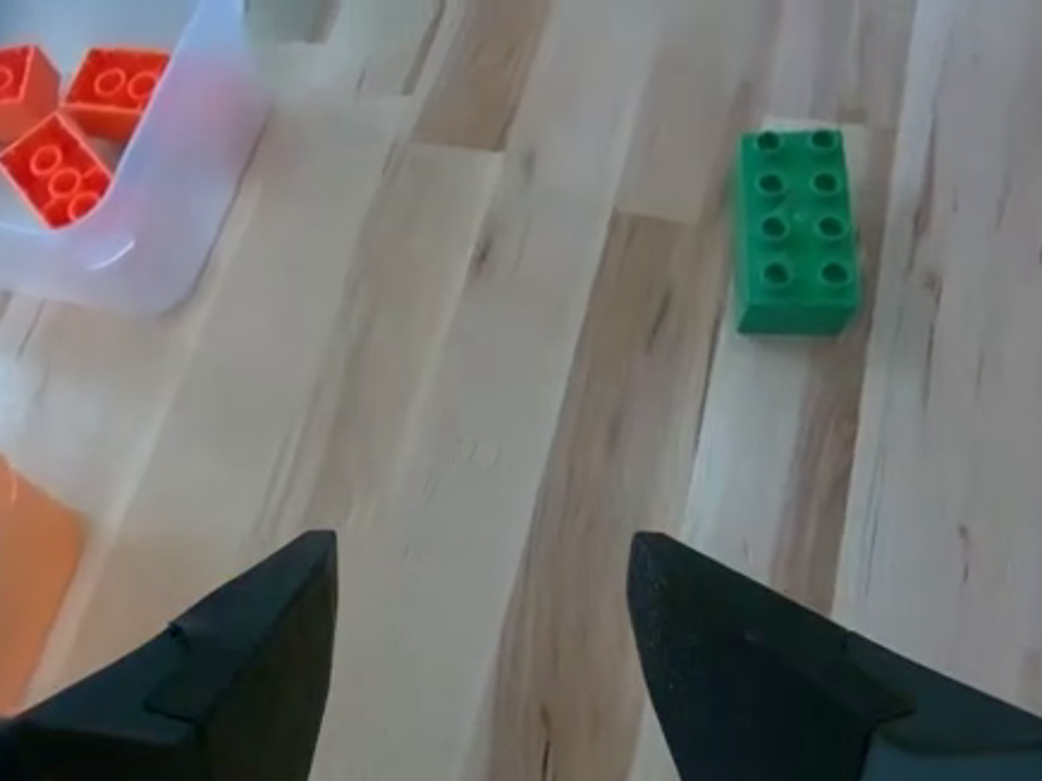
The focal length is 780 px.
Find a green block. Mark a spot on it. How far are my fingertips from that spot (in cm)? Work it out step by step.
Where the fingertips would meet: at (498, 572), depth ≈ 11.0 cm
Green block: at (794, 228), depth ≈ 23.3 cm
Forward = object depth − fingertip depth = 23.3 − 11.0 = 12.3 cm
Right of the fingertips ≈ 10.1 cm
Down from the fingertips ≈ -8.2 cm
Straight-line distance = √(forward² + right² + down²) = √(12.3² + 10.1² + (-8.2)²) = 17.9 cm
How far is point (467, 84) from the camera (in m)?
0.301
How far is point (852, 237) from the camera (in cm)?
22.9
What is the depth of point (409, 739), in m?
0.221
